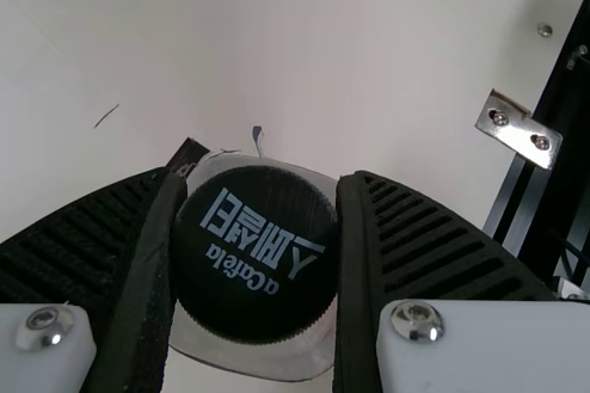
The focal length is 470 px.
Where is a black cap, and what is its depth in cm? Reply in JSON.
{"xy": [254, 234], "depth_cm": 10.3}
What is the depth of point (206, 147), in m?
0.338
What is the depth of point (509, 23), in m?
0.403
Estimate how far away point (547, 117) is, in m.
0.383
